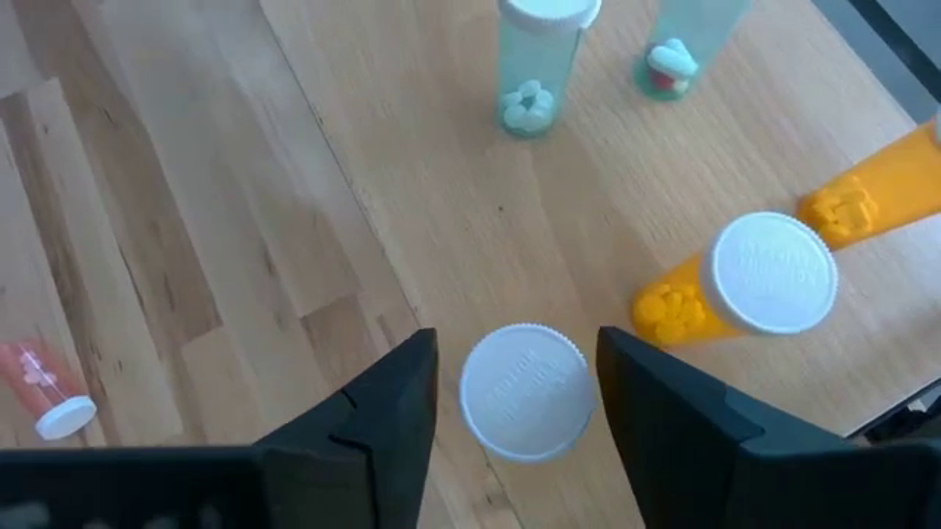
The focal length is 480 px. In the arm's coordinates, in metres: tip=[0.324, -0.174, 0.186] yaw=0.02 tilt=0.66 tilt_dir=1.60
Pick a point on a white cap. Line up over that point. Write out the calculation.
White cap: pixel (527, 388)
Spot straight below the gripper: (527, 345)
Gap right in the image ≈ -0.002 m
Gap up in the image ≈ -0.010 m
Image right, in the arm's axes = (cos(yaw), sin(yaw)) = (cos(0.02), sin(0.02)) = (1.000, 0.020)
Image up, in the arm's axes = (-sin(yaw), cos(yaw)) = (-0.020, 1.000)
Move = gap right × image right + gap up × image up = -0.002 × (1.000, 0.020) + (-0.010) × (-0.020, 1.000) = (-0.002, -0.010) m
New position = tip + move = (0.324, -0.174) + (-0.002, -0.010) = (0.322, -0.184) m
Distance to move = √((-0.002)² + (-0.010)²) = 0.010 m
Lined up to begin with (within 0.02 m)? 0.010 < 0.02, so yes
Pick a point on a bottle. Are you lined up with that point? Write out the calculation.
Bottle: pixel (753, 287)
Spot straight below the gripper: (527, 345)
Gap right in the image ≈ 0.044 m
Gap up in the image ≈ 0.009 m
Image right, in the arm's axes = (cos(yaw), sin(yaw)) = (cos(0.02), sin(0.02)) = (1.000, 0.020)
Image up, in the arm's axes = (-sin(yaw), cos(yaw)) = (-0.020, 1.000)
Move = gap right × image right + gap up × image up = 0.044 × (1.000, 0.020) + 0.009 × (-0.020, 1.000) = (0.044, 0.010) m
New position = tip + move = (0.324, -0.174) + (0.044, 0.010) = (0.368, -0.164) m
Distance to move = √(0.044² + 0.010²) = 0.045 m
Lined up (within 0.02 m)? 0.045 ≥ 0.02, so no
